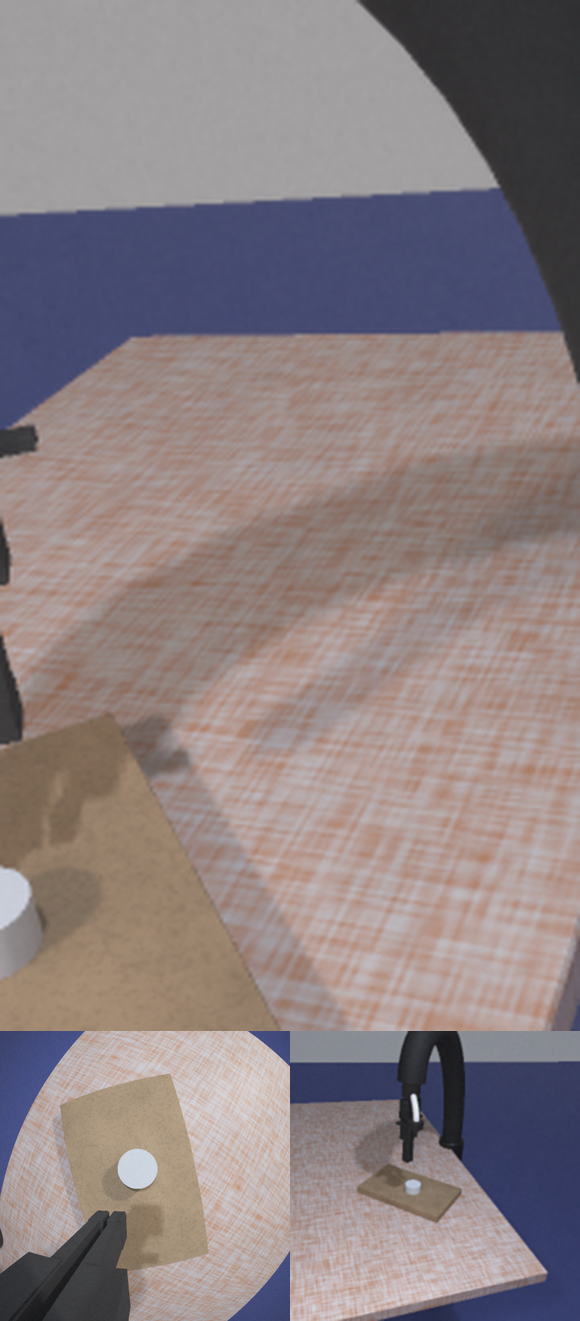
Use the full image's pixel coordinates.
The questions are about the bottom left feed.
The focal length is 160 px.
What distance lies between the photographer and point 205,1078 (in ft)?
0.626

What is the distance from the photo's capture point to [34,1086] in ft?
3.204

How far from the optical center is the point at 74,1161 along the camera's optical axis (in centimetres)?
18.8

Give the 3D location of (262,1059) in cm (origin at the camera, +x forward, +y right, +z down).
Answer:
(18.0, 20.8, -20.8)

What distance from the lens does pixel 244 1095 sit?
0.624 feet

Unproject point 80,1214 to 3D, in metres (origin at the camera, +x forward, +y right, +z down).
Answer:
(0.216, -0.094, 0.056)

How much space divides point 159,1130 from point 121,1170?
2.52 inches

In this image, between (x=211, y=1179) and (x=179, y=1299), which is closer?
(x=211, y=1179)

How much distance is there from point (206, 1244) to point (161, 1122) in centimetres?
16.7

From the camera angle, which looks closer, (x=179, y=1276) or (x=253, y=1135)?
(x=253, y=1135)

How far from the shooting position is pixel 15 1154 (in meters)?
0.212

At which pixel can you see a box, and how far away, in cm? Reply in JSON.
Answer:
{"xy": [175, 1187], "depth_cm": 18.6}

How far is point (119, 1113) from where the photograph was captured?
0.592 feet

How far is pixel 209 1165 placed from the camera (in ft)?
0.665

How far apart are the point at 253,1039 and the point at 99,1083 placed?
0.967 feet

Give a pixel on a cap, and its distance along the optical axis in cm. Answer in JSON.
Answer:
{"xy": [137, 1168], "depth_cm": 16.4}

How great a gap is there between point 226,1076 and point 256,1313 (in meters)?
2.430

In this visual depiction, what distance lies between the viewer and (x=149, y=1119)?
0.180 meters
